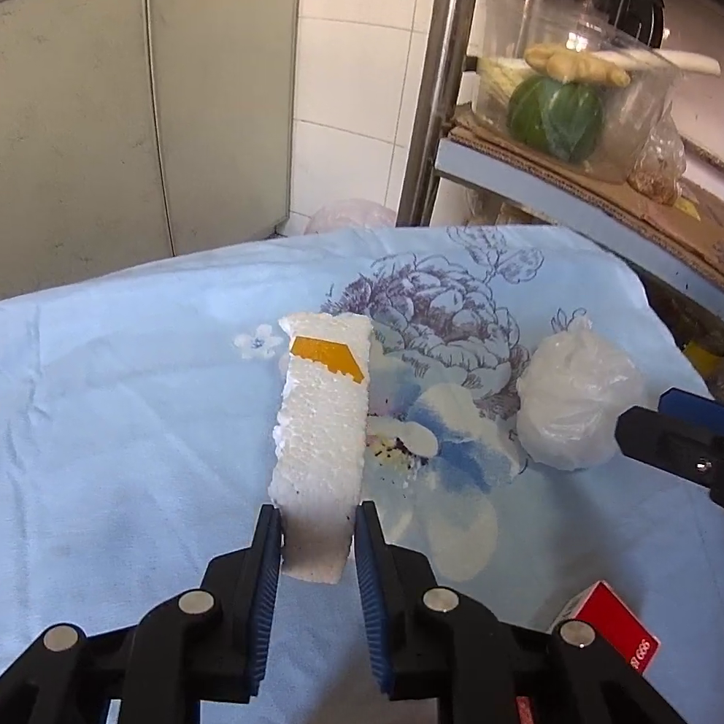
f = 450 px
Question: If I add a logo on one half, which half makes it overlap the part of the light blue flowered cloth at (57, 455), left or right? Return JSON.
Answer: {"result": "left"}

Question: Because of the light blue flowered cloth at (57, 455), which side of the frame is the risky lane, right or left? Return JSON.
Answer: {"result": "left"}

